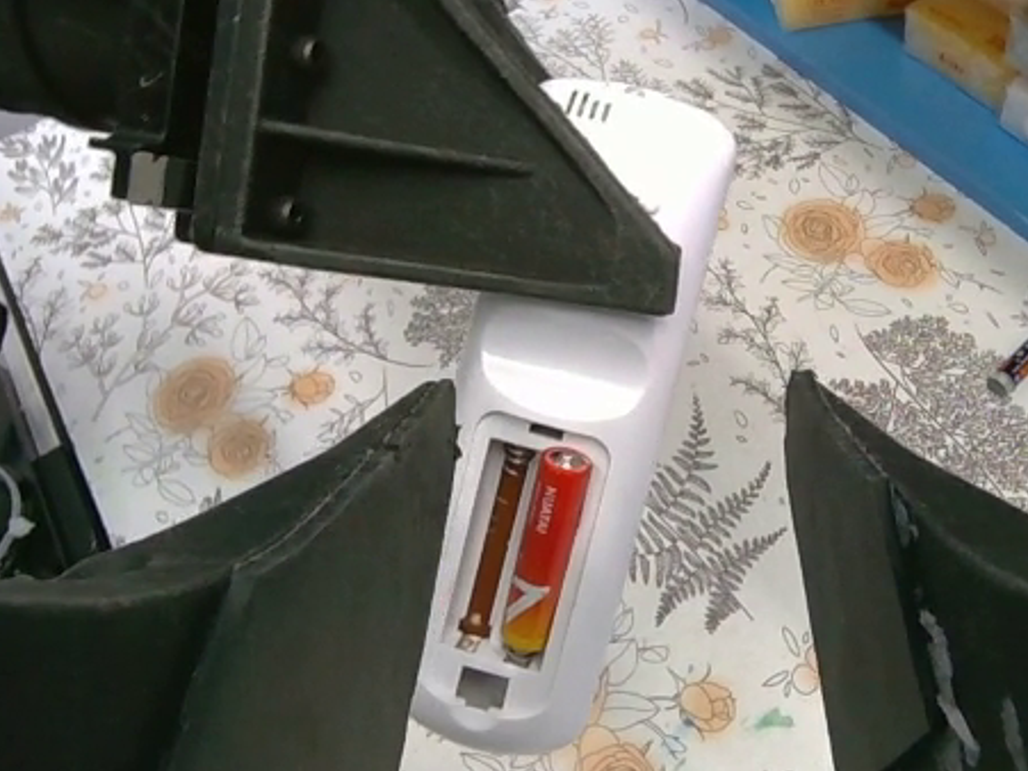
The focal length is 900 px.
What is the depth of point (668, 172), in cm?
17.4
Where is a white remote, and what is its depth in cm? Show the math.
Location: (564, 386)
Endpoints: (472, 746), (642, 91)
Size in the image = sqrt((642 - 472)^2 + (746 - 91)^2) = 677 px
True size ≈ 13.7 cm
Distance from the camera = focal length * true size / size in the image = 900 * 13.7 / 677 = 18.2 cm
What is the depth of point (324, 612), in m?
0.086
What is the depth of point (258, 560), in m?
0.076
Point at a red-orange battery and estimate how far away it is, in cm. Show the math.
Location: (564, 477)
Endpoints: (522, 656), (570, 447)
Size in the image = sqrt((570 - 522)^2 + (656 - 447)^2) = 214 px
True size ≈ 4.4 cm
Distance from the camera = focal length * true size / size in the image = 900 * 4.4 / 214 = 18.5 cm
